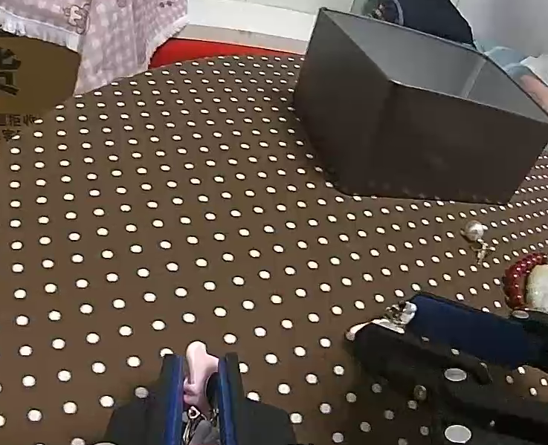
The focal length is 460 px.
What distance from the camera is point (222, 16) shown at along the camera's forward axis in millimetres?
1261

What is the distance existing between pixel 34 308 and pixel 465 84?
0.32 metres

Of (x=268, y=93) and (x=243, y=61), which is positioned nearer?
(x=268, y=93)

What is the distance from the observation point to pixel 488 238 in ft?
0.84

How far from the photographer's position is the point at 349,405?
154 mm

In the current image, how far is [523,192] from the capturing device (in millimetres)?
316

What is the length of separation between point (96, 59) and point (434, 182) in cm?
55.7

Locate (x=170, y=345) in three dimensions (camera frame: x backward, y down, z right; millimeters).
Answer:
(-151, 42, -35)

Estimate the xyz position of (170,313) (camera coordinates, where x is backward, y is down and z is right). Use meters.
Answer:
(-0.160, 0.033, -0.037)

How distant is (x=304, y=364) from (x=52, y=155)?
14.9 cm

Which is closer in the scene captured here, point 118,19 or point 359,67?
point 359,67

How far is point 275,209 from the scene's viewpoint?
0.22m

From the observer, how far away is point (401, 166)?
0.24 metres

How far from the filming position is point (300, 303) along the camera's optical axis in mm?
180

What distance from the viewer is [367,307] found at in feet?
0.62

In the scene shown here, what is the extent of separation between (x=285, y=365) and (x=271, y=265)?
0.05 m

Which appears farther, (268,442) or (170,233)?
(170,233)

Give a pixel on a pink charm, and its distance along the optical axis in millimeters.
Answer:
(198, 361), 125 millimeters
